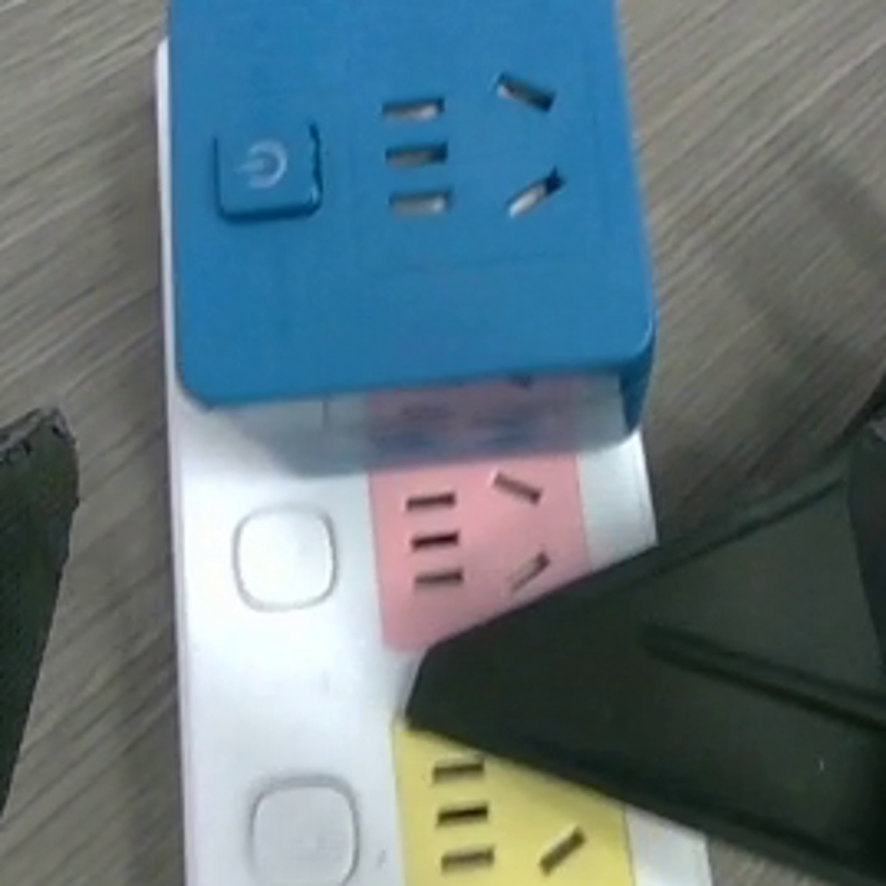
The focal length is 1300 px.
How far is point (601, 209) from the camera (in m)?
0.166
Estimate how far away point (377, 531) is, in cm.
21.0
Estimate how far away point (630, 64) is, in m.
0.303
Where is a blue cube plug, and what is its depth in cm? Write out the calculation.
Position in the image: (410, 268)
Opposite edges: (174, 228), (636, 185)
Size in the image = √((636 − 174)² + (228 − 185)²) = 464 px
Real size ≈ 5.9 cm
Distance from the camera = focal length × real size ÷ size in the image = 1300 × 5.9 ÷ 464 = 16.5 cm
